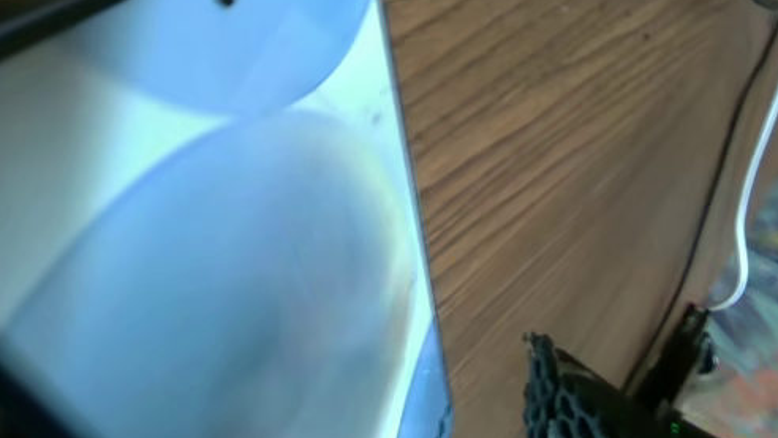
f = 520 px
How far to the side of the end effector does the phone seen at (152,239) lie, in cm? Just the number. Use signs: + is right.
-3.0
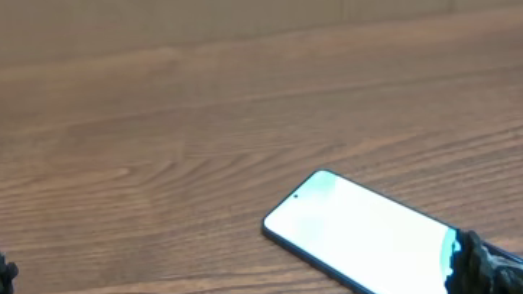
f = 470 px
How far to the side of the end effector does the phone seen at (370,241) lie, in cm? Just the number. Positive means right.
+8.8
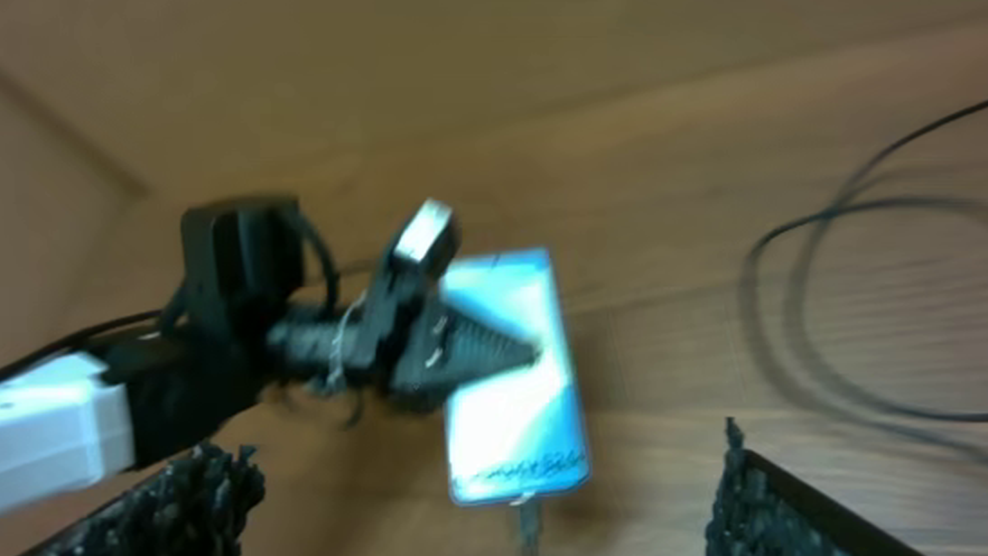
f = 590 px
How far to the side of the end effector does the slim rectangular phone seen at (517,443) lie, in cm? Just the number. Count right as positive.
+1.7
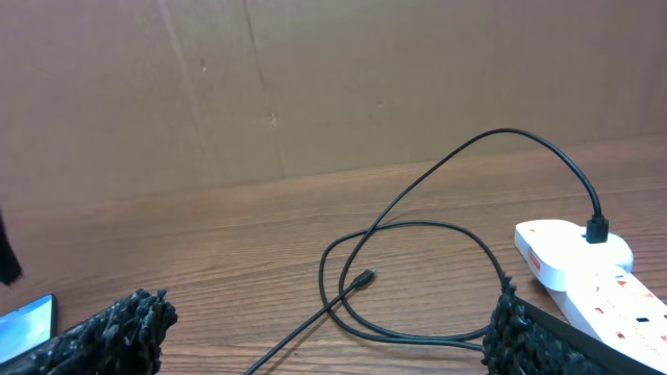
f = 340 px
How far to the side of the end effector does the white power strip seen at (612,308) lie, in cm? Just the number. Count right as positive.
+21.4
